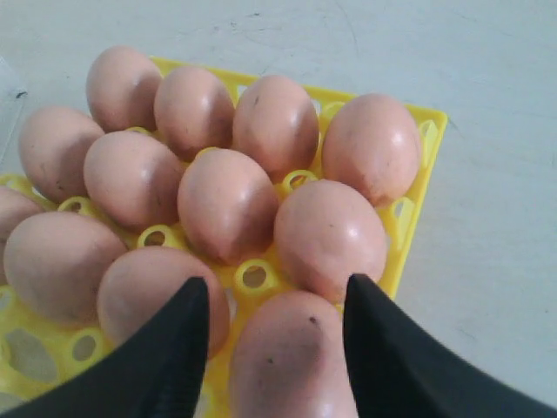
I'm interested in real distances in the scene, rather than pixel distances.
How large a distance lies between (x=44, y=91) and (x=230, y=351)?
0.288 m

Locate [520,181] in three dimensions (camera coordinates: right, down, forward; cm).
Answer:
(13.2, -0.5, 23.4)

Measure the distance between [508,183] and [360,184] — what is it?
10.5cm

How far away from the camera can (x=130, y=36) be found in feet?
1.236

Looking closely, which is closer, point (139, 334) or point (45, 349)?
point (139, 334)

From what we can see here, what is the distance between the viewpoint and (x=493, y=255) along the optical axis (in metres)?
0.212

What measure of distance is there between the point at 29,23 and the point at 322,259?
16.16 inches

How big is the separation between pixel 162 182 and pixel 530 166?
0.646 ft

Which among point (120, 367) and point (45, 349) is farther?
point (45, 349)

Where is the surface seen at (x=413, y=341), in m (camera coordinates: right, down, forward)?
(0.026, 0.029, 0.084)

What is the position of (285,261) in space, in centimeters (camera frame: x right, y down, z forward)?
(0.3, 2.7, 16.1)

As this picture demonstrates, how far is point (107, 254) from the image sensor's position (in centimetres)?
17.3

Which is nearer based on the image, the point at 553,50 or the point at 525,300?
the point at 525,300

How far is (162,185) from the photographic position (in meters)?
0.193

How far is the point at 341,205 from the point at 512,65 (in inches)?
8.08

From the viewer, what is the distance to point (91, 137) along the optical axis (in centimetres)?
21.2

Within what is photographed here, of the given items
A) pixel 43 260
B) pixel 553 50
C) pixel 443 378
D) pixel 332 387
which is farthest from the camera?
pixel 553 50

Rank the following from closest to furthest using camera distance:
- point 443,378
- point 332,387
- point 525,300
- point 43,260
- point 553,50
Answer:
point 443,378 → point 332,387 → point 43,260 → point 525,300 → point 553,50

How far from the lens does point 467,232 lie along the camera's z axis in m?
0.221

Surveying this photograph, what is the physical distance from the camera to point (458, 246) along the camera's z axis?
8.56 inches

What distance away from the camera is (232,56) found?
0.339m

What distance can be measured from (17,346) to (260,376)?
0.111 metres

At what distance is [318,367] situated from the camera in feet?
0.414
